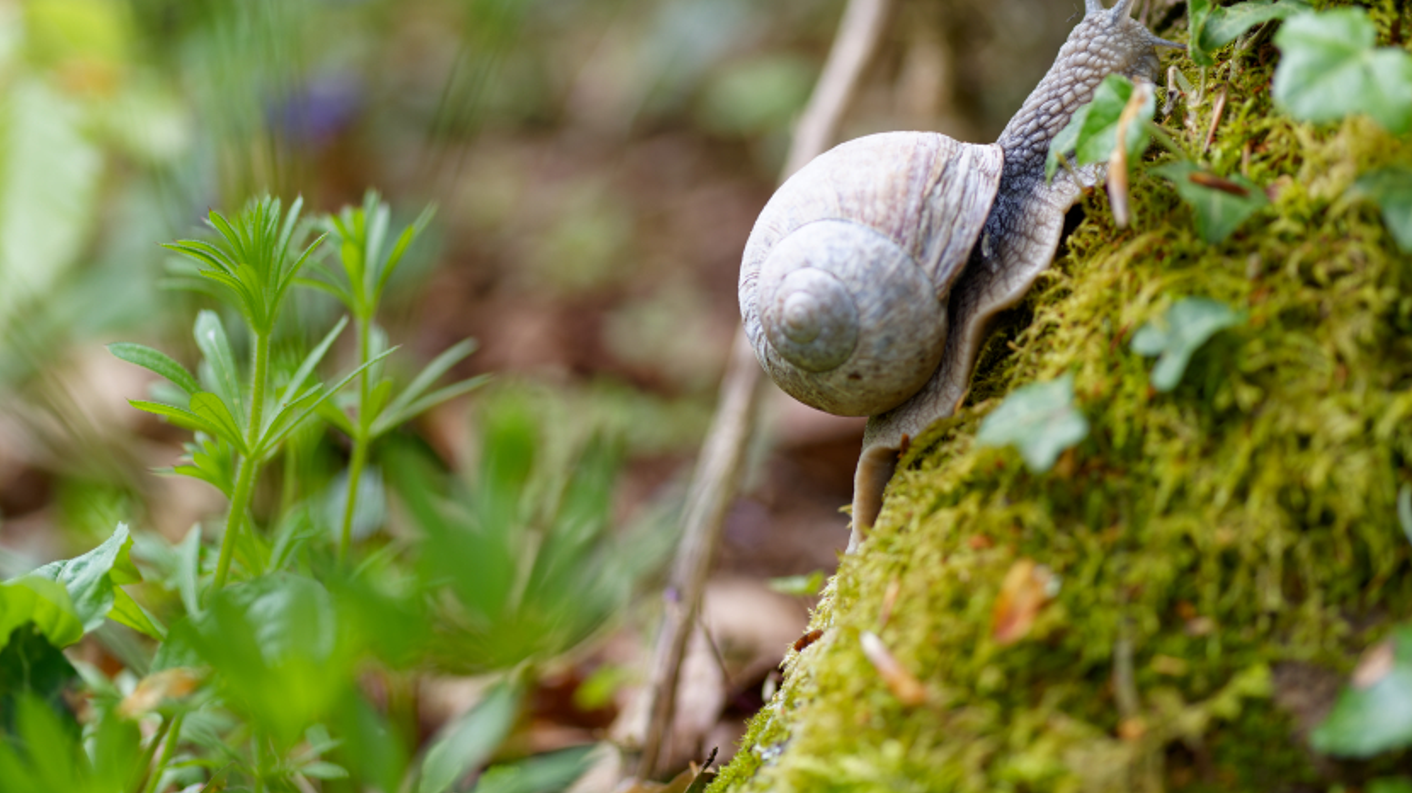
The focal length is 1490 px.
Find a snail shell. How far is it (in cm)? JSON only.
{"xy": [866, 264], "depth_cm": 21.0}
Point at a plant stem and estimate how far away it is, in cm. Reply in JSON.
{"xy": [247, 460], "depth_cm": 19.1}
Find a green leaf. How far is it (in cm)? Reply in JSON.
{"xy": [14, 198], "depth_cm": 34.7}
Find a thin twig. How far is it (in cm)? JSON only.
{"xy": [742, 361], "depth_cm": 29.6}
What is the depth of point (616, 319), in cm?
48.7
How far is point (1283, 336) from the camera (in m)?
0.177
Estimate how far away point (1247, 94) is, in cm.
19.9
